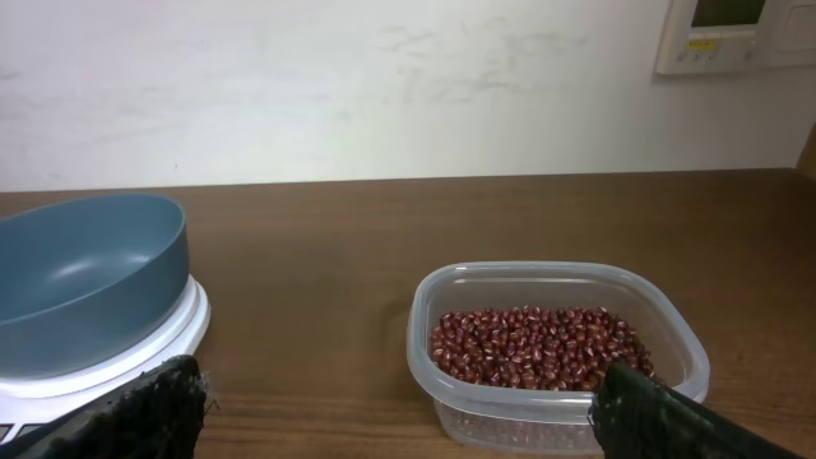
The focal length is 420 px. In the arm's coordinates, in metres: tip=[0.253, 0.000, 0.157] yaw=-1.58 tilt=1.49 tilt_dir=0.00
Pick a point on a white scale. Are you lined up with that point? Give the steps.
White scale: pixel (35, 399)
Going straight down, the gripper lands: below the picture
Offset right in the picture: about -0.254 m
Offset up in the picture: about 0.114 m
Picture right, in the arm's axes = (cos(yaw), sin(yaw)) = (cos(-1.58), sin(-1.58)) = (-0.009, -1.000)
Picture up, in the arm's axes = (-sin(yaw), cos(yaw)) = (1.000, -0.009)
Move = offset right * picture right + offset up * picture up = -0.254 * (-0.009, -1.000) + 0.114 * (1.000, -0.009) = (0.116, 0.253) m
New position = tip + move = (0.253, 0.000) + (0.116, 0.253) = (0.369, 0.253) m
Distance to move = sqrt(0.116^2 + 0.253^2) = 0.278 m
Lined up (within 0.02 m)? 0.278 >= 0.02, so no
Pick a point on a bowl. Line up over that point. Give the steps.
Bowl: pixel (94, 262)
Going straight down, the gripper lands: below the picture
Offset right in the picture: about -0.281 m
Offset up in the picture: about 0.231 m
Picture right, in the arm's axes = (cos(yaw), sin(yaw)) = (cos(-1.58), sin(-1.58)) = (-0.009, -1.000)
Picture up, in the arm's axes = (-sin(yaw), cos(yaw)) = (1.000, -0.009)
Move = offset right * picture right + offset up * picture up = -0.281 * (-0.009, -1.000) + 0.231 * (1.000, -0.009) = (0.234, 0.279) m
New position = tip + move = (0.253, 0.000) + (0.234, 0.279) = (0.487, 0.279) m
Distance to move = sqrt(0.234^2 + 0.279^2) = 0.364 m
Lined up before the move (within 0.02 m)? 0.364 >= 0.02, so no
